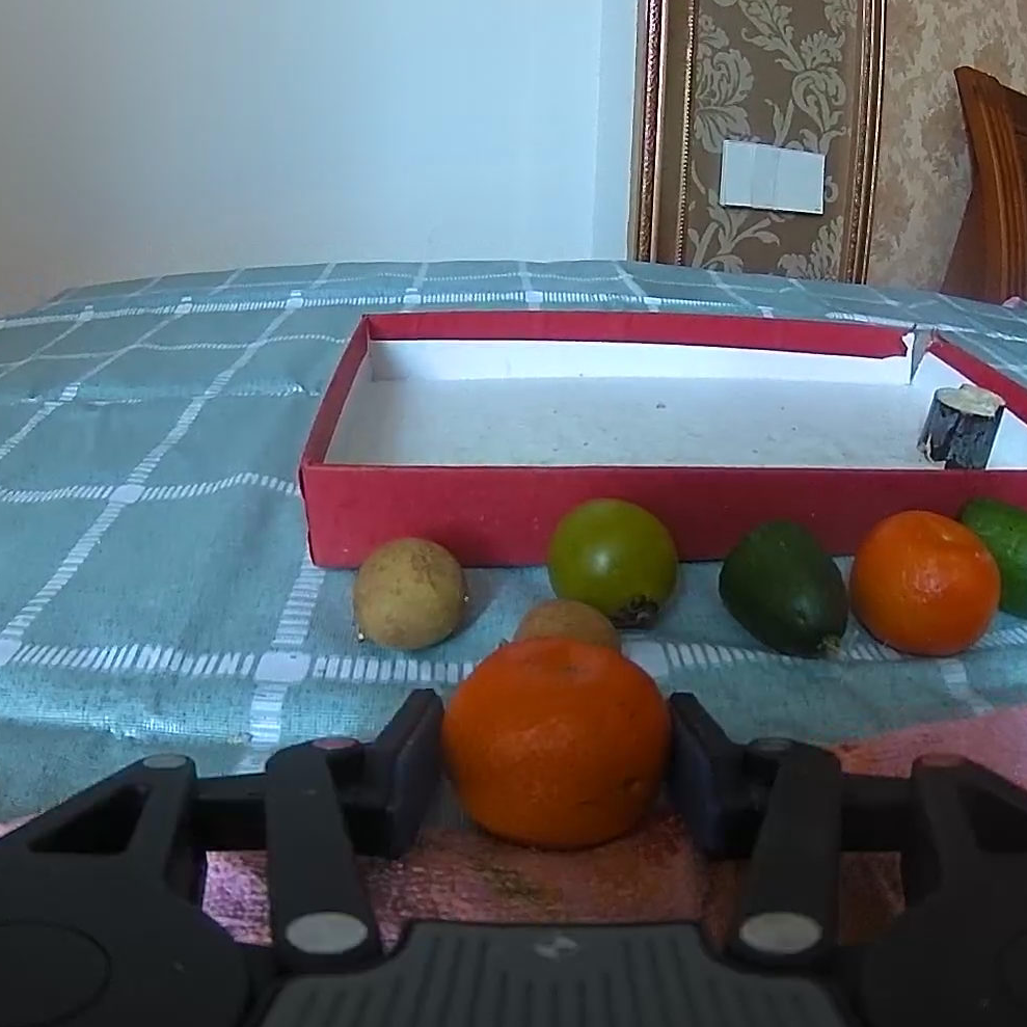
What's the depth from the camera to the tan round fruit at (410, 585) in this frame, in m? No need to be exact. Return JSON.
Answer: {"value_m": 0.19}
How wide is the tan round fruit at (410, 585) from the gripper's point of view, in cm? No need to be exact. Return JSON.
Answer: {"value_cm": 3}
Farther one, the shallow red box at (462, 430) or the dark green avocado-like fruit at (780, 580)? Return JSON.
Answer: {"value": "shallow red box"}
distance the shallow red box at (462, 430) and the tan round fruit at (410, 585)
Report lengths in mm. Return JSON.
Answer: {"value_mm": 145}
